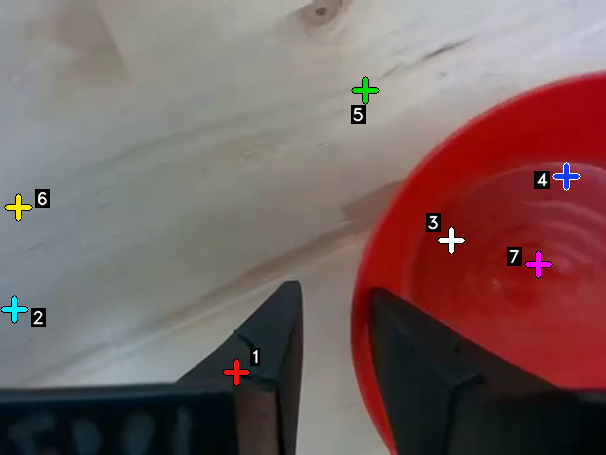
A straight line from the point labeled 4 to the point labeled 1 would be 4.8 in long.
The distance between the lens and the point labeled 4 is 5.1 in.
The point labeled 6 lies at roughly 5.7 in from the camera.
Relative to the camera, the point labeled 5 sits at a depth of 5.4 in.
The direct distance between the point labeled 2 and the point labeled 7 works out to 7.3 in.
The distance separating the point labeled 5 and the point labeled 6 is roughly 5.1 in.
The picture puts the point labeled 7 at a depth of 5.3 in.
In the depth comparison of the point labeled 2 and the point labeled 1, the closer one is the point labeled 1.
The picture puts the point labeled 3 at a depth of 5.3 in.
